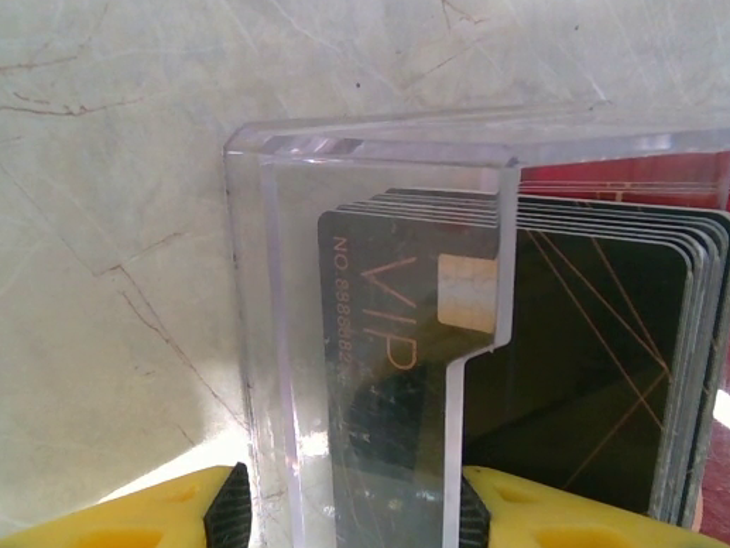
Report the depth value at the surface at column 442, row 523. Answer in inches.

The surface at column 442, row 523 sits about 3.4 inches away.

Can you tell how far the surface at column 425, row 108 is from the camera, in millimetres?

Estimated at 109 millimetres.

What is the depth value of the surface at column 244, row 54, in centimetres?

8.8 centimetres.

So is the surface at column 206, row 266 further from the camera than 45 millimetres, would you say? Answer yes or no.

yes

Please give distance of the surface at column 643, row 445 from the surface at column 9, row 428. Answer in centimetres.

That's roughly 9.2 centimetres.

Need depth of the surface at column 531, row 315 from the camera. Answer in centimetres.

7.7 centimetres from the camera.

